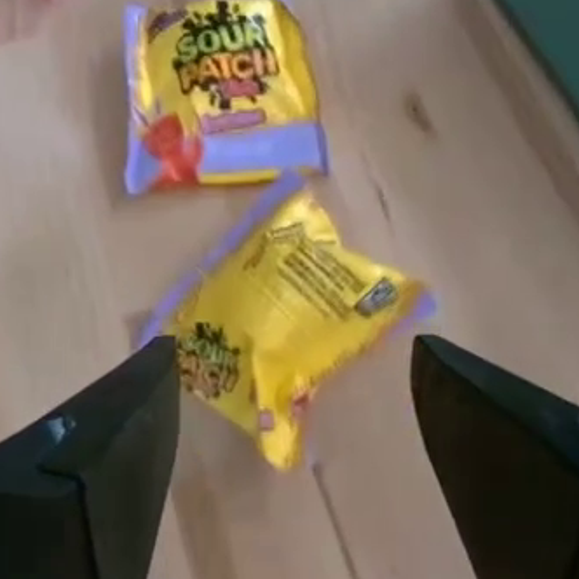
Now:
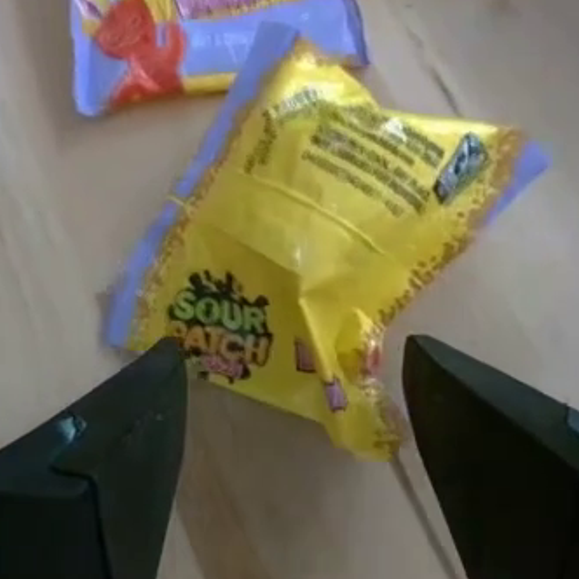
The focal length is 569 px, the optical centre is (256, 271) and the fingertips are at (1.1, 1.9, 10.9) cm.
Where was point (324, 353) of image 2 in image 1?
[262, 393]
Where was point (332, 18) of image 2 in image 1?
[306, 141]
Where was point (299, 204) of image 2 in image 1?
[266, 298]
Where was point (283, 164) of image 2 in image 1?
[264, 271]
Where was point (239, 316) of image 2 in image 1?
[221, 356]
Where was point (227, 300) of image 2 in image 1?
[216, 344]
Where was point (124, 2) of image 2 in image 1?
[165, 119]
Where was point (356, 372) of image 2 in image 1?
[284, 409]
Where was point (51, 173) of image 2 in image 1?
[104, 232]
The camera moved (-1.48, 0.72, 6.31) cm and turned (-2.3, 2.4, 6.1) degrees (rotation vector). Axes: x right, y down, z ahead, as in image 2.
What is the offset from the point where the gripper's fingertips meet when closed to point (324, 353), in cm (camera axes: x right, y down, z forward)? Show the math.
Match in image 1: (262, 393)
Lens distortion: small
Without the rotation = (262, 393) rotated by (2.3, -2.4, -6.1) degrees = (250, 369)
Shift in x = 250 - 324 = -74 px
Pixels from centre = 250 - 256 = -6 px
Depth = (focal length × move right - pixels from centre × move ahead) / shift = (569 × (-1.48) - (-6) × 6.31) / (-74) = (-842.12 - (-37.86)) / (-74) = -804.26 / (-74) = 10.9 cm
Right of the camera = (x - centre x) × depth / focal length = (324 - 256) × 10.9 / 569 = 1.3 cm
Down from the camera = (y - centre y) × depth / focal length = (353 - 271) × 10.9 / 569 = 1.6 cm
From the fingertips = (right, down, depth) - fingertips = (1.3, 1.6, 10.9) - (1.1, 1.9, 10.9) = (0.2, -0.3, 0.0) cm
Between the fingers? yes
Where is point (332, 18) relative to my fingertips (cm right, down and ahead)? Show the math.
Match in image 1: (306, 141)
Lens distortion: small
Without the rotation = (306, 141) rotated by (2.3, -2.4, -6.1) degrees = (267, 114)
Shift in y = 114 - 18 = 96 px
Pixels from centre = 114 - 271 = -157 px
Depth = (focal length × move down - pixels from centre × move ahead) / shift = (569 × 0.72 - (-157) × 6.31) / 96 = (409.68 - (-990.67)) / 96 = 1400.35 / 96 = 14.6 cm
Right of the camera = (x - centre x) × depth / focal length = (332 - 256) × 14.6 / 569 = 2.0 cm
Down from the camera = (y - centre y) × depth / focal length = (18 - 271) × 14.6 / 569 = -6.5 cm
From the fingertips = (right, down, depth) - fingertips = (2.0, -6.5, 14.6) - (1.1, 1.9, 10.9) = (0.9, -8.4, 3.7) cm
Between the fingers? no
